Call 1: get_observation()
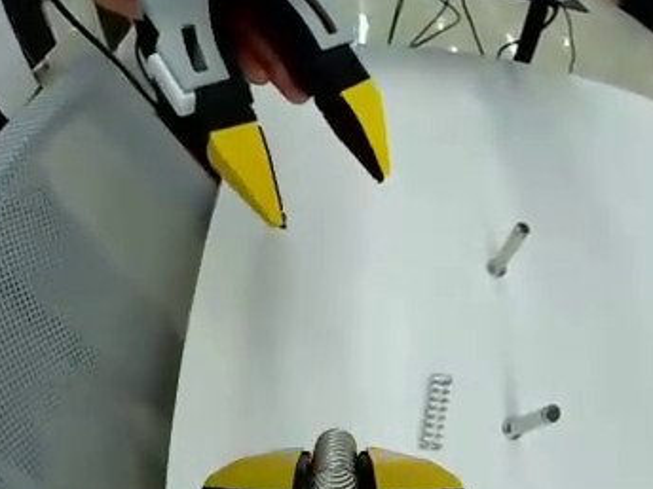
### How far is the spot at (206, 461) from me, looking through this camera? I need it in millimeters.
228

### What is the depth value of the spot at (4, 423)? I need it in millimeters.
172

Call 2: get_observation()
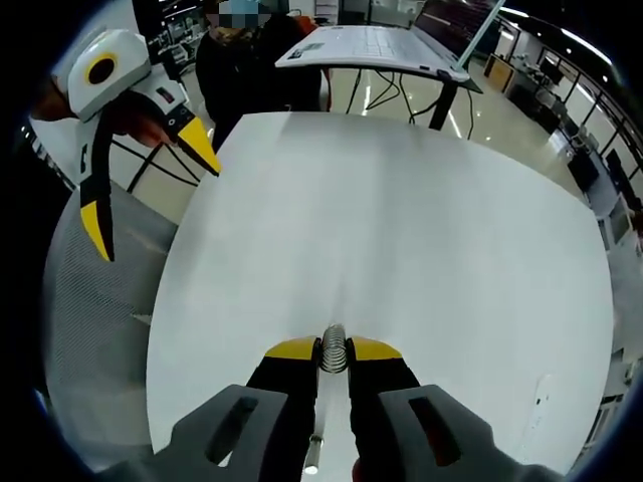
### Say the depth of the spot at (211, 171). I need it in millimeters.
133

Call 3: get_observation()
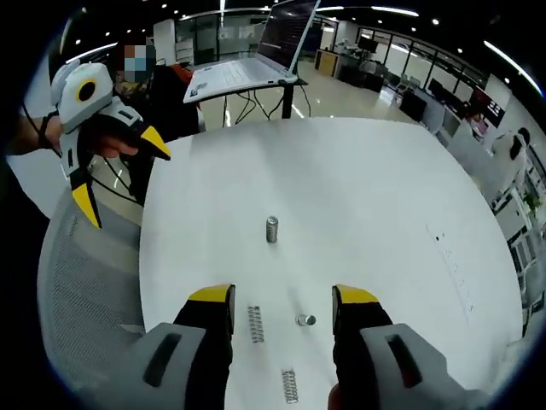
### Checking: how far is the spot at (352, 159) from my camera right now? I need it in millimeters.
410

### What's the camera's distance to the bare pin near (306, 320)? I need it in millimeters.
159

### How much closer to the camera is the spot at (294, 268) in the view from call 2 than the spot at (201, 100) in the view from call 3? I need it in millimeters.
89

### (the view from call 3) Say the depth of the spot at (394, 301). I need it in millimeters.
218

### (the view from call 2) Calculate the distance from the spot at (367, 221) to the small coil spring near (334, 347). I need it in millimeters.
171

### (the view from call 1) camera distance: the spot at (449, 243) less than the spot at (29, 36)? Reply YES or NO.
YES

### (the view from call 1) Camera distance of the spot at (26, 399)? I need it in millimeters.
193

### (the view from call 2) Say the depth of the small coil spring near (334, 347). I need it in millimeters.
108

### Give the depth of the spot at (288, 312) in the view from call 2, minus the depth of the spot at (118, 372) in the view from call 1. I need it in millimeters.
-59

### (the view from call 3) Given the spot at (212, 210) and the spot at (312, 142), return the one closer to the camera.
spot at (212, 210)

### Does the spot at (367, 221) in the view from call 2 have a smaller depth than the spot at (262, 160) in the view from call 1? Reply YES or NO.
NO

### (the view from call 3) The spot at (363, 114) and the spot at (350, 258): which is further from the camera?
spot at (363, 114)

